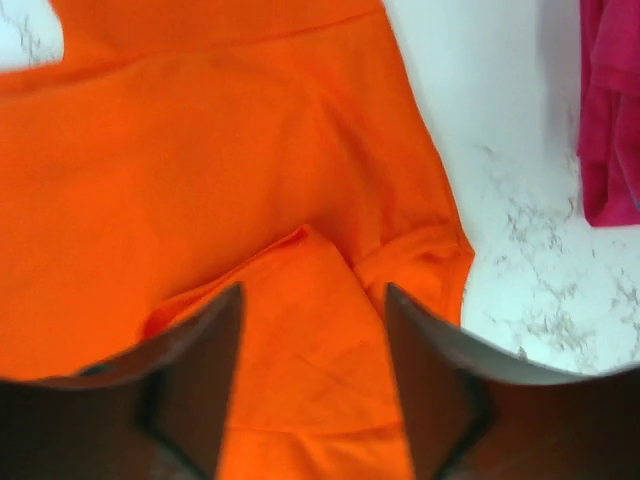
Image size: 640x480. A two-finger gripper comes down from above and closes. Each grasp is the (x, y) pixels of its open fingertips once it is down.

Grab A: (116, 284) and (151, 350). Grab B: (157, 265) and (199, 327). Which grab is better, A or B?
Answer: B

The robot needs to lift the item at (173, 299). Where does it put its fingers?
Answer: [[164, 281], [181, 318]]

